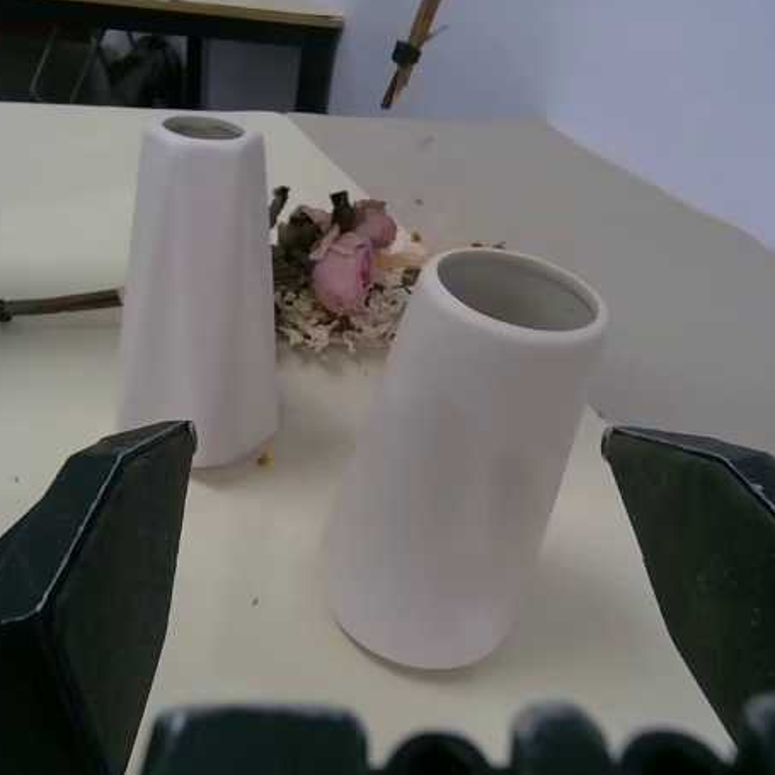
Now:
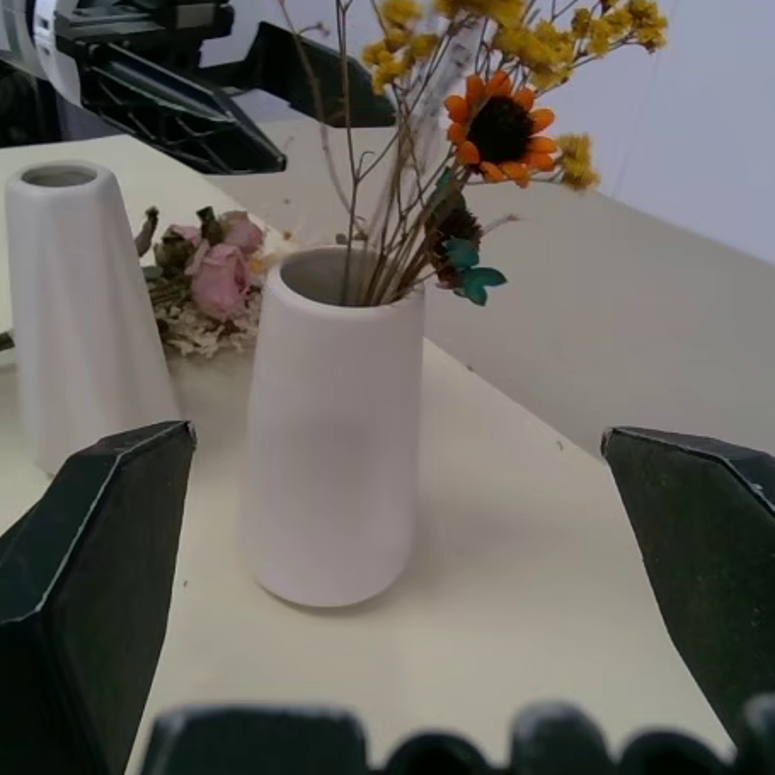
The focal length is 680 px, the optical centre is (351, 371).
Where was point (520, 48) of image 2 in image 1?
moved
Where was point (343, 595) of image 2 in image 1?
[433, 656]
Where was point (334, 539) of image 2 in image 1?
[438, 591]
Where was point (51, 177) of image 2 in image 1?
[195, 129]
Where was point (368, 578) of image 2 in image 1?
[467, 643]
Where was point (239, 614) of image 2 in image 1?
[309, 649]
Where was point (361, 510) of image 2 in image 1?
[478, 565]
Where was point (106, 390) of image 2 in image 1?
[208, 369]
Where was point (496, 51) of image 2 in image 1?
moved
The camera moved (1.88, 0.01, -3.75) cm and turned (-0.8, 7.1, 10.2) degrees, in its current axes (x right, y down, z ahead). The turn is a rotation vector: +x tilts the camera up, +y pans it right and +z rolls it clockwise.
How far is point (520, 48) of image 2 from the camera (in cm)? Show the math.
In image 1: it moved, so can't triangulate
Depth by eye: about 18.2 cm
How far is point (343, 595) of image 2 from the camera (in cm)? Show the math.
In image 1: (433, 656)
Lens distortion: small
Without the rotation = (433, 656) rotated by (0.8, -7.1, -10.2) degrees = (396, 630)
Disparity in x = 396 - 343 = 53 px
Pixels from centre = 396 - 351 = 45 px
Depth = (focal length * move right - pixels from centre * move ahead) / disparity = (680 * 1.88 - 45 * (-3.75)) / 53 = (1278.4 - (-168.75)) / 53 = 1447.15 / 53 = 27.3 cm
